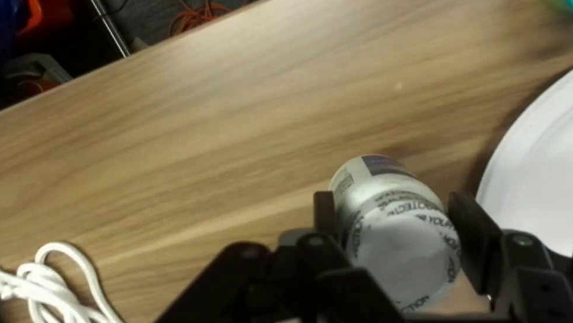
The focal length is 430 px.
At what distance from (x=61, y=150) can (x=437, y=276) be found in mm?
272

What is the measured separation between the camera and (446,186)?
262 mm

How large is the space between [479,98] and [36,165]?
302 millimetres

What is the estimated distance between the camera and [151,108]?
11.31 inches

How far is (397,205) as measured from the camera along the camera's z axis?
0.463 feet

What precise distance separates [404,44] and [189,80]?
0.134m

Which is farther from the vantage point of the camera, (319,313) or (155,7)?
(155,7)

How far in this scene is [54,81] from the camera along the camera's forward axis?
51.50 inches

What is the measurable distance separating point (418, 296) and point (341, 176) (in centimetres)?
6.3

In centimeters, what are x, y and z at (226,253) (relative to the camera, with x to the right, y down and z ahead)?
(-1.6, 2.5, 11.9)

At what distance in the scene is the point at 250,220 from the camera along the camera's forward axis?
29.8 cm

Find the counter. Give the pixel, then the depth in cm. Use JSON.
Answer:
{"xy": [173, 151], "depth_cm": 29.4}

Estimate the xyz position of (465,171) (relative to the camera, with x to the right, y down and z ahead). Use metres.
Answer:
(0.109, 0.006, 0.256)

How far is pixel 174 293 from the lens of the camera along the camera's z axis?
33.1 centimetres

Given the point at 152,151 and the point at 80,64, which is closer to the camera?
the point at 152,151

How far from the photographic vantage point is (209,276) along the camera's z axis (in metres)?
0.109

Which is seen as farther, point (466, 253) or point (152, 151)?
point (152, 151)

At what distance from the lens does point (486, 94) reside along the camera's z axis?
24.0 cm
